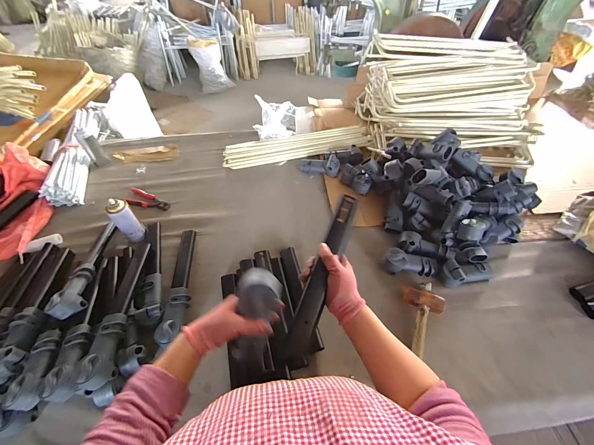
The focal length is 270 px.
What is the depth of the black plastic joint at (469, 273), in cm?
81.9
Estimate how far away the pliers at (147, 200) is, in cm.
106.4
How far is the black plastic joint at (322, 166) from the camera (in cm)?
112.1
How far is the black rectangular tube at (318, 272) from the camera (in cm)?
52.7
